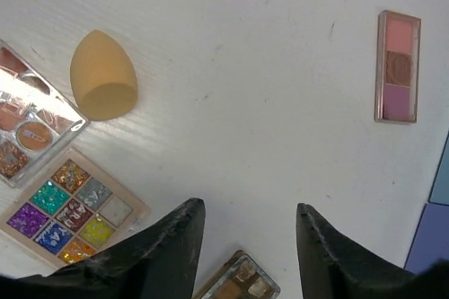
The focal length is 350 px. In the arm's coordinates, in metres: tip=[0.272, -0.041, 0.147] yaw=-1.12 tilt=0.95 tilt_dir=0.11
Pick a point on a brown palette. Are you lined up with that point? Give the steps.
Brown palette: at (25, 121)
Spot straight below the gripper: (181, 189)
Offset right in the picture ≈ -0.102 m
Offset up in the picture ≈ 0.046 m
Picture right, in the arm's axes = (cos(yaw), sin(yaw)) = (cos(-1.12), sin(-1.12)) = (0.436, -0.900)
Picture up, in the arm's axes = (-sin(yaw), cos(yaw)) = (0.900, 0.436)
Move = offset right · picture right + offset up · picture up = -0.102 · (0.436, -0.900) + 0.046 · (0.900, 0.436) = (-0.003, 0.112) m
New position = tip + move = (0.272, -0.041) + (-0.003, 0.112) = (0.269, 0.071) m
Distance to move = √((-0.003)² + 0.112²) = 0.112 m
Lined up (within 0.02 m)? 0.112 ≥ 0.02, so no
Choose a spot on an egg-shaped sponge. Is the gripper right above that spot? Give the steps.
Egg-shaped sponge: at (103, 76)
Spot straight below the gripper: (181, 189)
Offset right in the picture ≈ -0.055 m
Offset up in the picture ≈ 0.072 m
Picture right, in the arm's axes = (cos(yaw), sin(yaw)) = (cos(-1.12), sin(-1.12)) = (0.436, -0.900)
Picture up, in the arm's axes = (-sin(yaw), cos(yaw)) = (0.900, 0.436)
Move = offset right · picture right + offset up · picture up = -0.055 · (0.436, -0.900) + 0.072 · (0.900, 0.436) = (0.041, 0.081) m
New position = tip + move = (0.272, -0.041) + (0.041, 0.081) = (0.313, 0.040) m
Distance to move = √(0.041² + 0.081²) = 0.091 m
Lined up (within 0.02 m)? 0.091 ≥ 0.02, so no
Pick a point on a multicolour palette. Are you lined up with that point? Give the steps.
Multicolour palette: at (75, 212)
Spot straight below the gripper: (181, 189)
Offset right in the picture ≈ -0.073 m
Offset up in the picture ≈ -0.015 m
Picture right, in the arm's axes = (cos(yaw), sin(yaw)) = (cos(-1.12), sin(-1.12)) = (0.436, -0.900)
Picture up, in the arm's axes = (-sin(yaw), cos(yaw)) = (0.900, 0.436)
Move = offset right · picture right + offset up · picture up = -0.073 · (0.436, -0.900) + (-0.015) · (0.900, 0.436) = (-0.045, 0.059) m
New position = tip + move = (0.272, -0.041) + (-0.045, 0.059) = (0.227, 0.018) m
Distance to move = √((-0.045)² + 0.059²) = 0.074 m
Lined up (within 0.02 m)? 0.074 ≥ 0.02, so no
